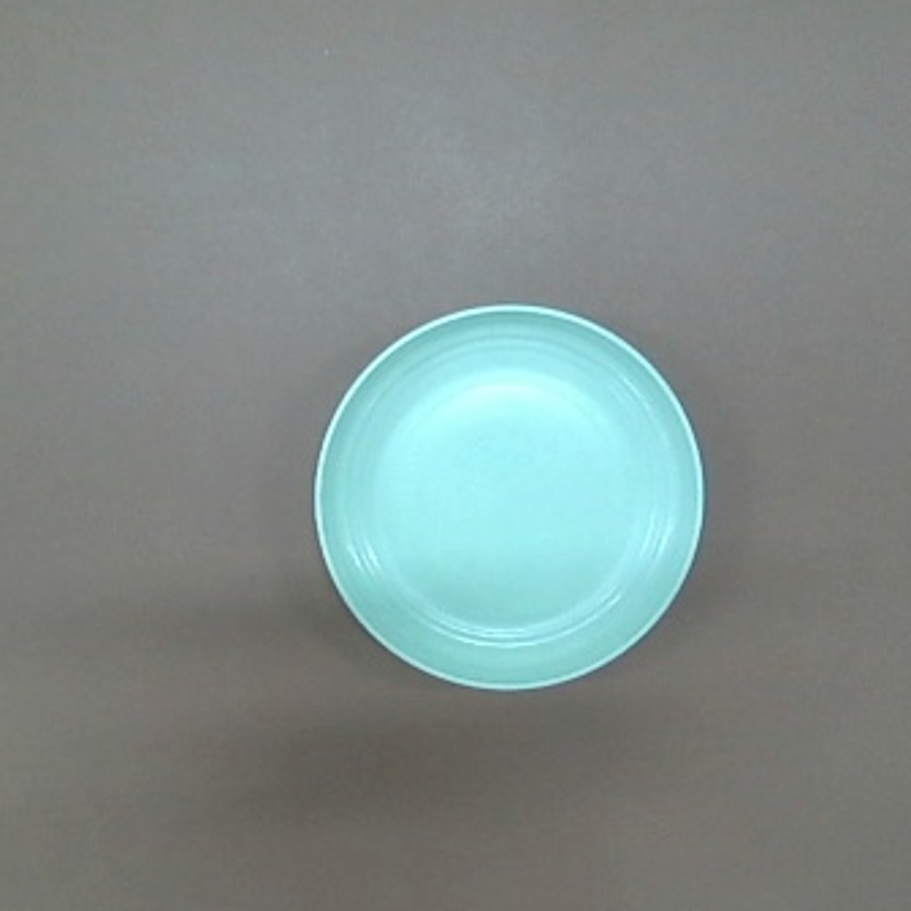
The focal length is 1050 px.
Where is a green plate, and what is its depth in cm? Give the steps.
Location: (513, 467)
Edge pixels: (315, 497), (700, 497)
Size in pixels = 700 - 315 = 385 px
Actual size ≈ 19.6 cm
Depth = focal length × actual size / size in pixels = 1050 × 19.6 / 385 = 53.5 cm
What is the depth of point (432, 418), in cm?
54.8
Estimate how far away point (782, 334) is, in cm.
54.6
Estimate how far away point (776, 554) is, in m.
0.57
